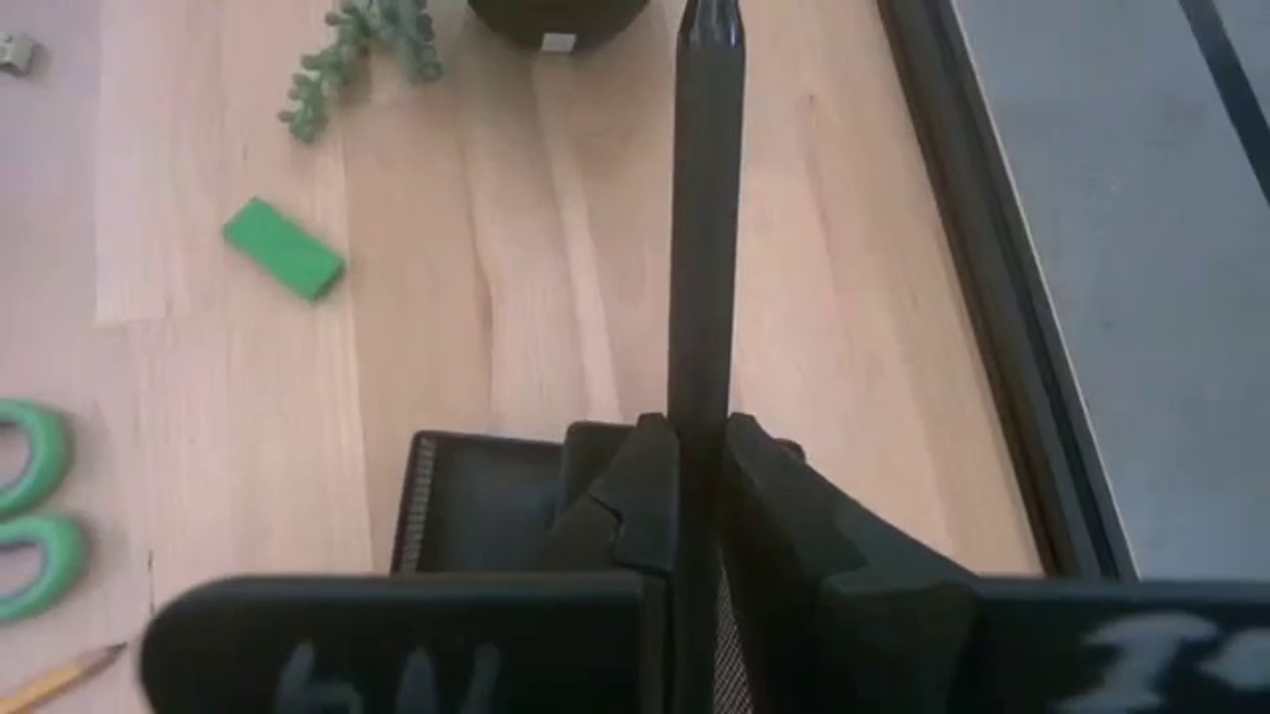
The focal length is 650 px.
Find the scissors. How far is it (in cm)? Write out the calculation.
Location: (36, 520)
Edge pixels: (42, 407), (42, 609)
Size in pixels = 609 − 407 = 202 px
Actual size ≈ 6.7 cm
Distance = focal length × actual size / size in pixels = 650 × 6.7 / 202 = 21.6 cm
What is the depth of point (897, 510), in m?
0.236
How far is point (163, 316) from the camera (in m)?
0.239
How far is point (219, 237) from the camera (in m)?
0.247
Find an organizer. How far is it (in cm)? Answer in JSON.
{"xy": [447, 498], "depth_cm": 20.4}
